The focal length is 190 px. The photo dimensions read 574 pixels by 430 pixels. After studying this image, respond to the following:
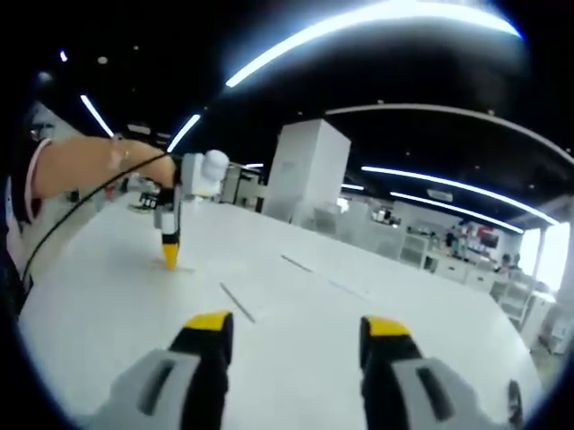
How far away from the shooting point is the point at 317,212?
9.290 feet

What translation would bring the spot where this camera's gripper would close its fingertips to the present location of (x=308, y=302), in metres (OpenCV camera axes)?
(0.015, 0.067, 0.173)

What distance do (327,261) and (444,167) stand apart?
4.371 meters

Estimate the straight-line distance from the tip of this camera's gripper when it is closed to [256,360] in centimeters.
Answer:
8.7

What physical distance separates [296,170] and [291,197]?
50.3 cm

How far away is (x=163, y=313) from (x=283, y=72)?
9.644 ft

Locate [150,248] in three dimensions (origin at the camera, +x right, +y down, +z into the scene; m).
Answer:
(-0.305, 0.040, 0.316)

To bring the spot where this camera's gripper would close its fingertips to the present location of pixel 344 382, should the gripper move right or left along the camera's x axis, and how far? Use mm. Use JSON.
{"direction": "right", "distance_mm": 39}

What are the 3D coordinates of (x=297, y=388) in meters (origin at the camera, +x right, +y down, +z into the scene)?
(0.003, 0.139, 0.121)

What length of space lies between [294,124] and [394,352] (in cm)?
400.3

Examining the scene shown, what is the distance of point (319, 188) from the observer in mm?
3286

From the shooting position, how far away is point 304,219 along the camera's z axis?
312.1cm

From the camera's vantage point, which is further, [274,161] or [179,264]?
[274,161]

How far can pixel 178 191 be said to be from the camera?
25.7 cm

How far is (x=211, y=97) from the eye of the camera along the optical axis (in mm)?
2708

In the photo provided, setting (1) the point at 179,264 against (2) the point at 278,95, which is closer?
(1) the point at 179,264

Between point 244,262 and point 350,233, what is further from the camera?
point 350,233

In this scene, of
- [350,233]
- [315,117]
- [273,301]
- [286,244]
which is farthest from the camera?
[315,117]

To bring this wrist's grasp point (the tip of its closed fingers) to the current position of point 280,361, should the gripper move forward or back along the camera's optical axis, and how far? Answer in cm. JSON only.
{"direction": "forward", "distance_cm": 2.6}

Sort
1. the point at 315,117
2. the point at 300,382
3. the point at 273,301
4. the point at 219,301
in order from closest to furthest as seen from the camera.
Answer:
1. the point at 300,382
2. the point at 219,301
3. the point at 273,301
4. the point at 315,117

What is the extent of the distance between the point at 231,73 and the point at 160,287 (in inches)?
117.16

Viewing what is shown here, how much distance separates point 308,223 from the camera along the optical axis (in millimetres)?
3152

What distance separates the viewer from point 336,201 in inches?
145.97

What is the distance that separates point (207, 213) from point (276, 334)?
0.947m

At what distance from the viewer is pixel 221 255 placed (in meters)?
0.414

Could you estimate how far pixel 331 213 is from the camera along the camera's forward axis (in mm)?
2638

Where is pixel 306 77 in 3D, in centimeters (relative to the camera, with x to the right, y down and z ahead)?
(18.2, -215.2, 200.6)
